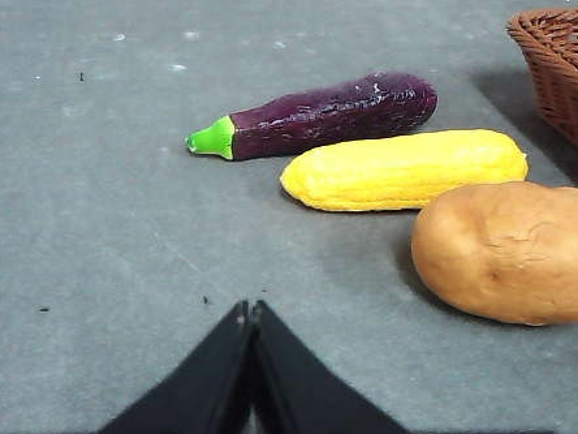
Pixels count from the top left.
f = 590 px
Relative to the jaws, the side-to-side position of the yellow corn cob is 8.3 centimetres right.
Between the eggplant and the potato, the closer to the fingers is the potato.
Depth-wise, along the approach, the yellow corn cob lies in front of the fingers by 18.9 centimetres.
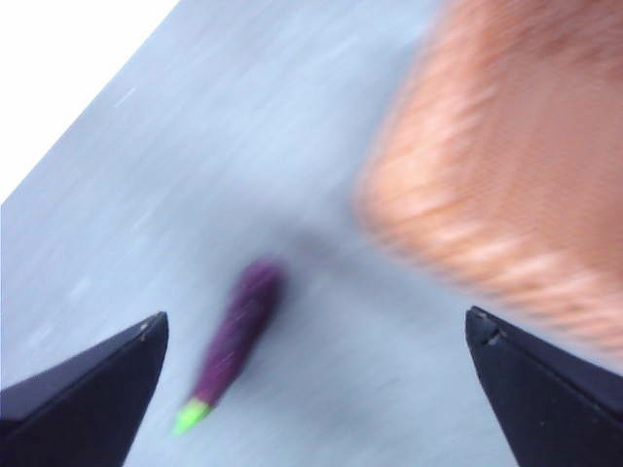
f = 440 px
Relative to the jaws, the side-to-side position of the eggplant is 7.2 centimetres left.
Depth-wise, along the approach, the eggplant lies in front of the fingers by 21.7 centimetres.
